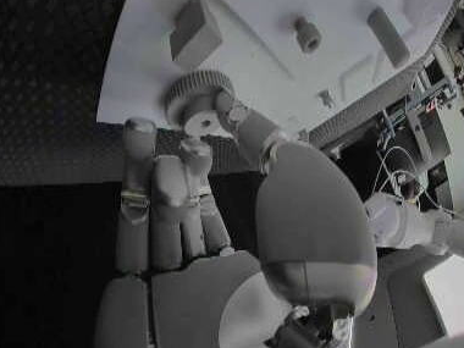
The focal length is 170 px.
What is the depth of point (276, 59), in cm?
12.3
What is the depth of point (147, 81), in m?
0.098
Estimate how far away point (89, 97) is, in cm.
8.6
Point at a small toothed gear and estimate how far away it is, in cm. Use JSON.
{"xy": [193, 86], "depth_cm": 10.6}
